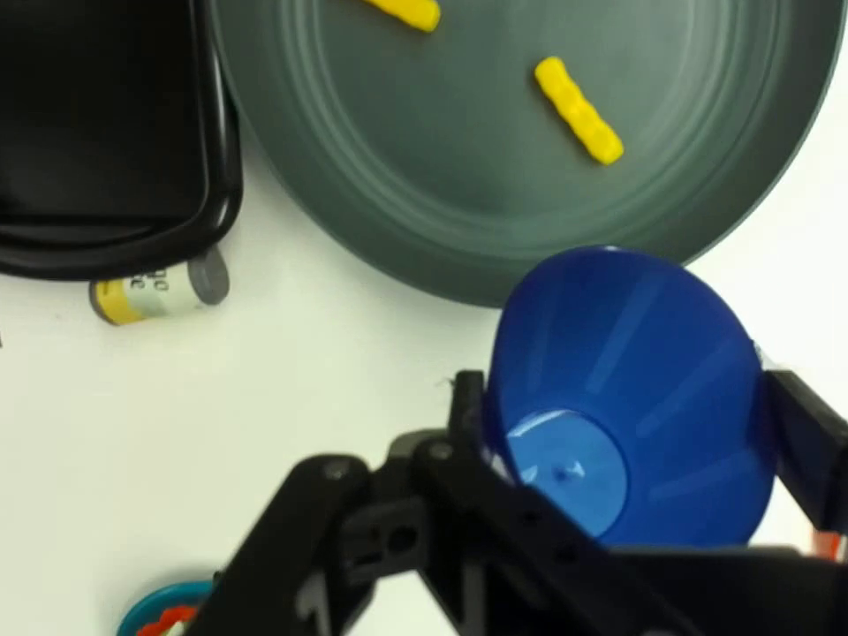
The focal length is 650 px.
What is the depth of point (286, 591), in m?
0.086
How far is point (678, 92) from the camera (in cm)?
29.3
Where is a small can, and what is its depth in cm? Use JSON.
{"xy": [174, 290], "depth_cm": 28.5}
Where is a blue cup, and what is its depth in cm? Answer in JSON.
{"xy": [625, 425], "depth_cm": 19.5}
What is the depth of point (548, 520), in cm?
9.4
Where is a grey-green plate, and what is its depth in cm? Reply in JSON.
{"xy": [426, 153], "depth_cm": 29.4}
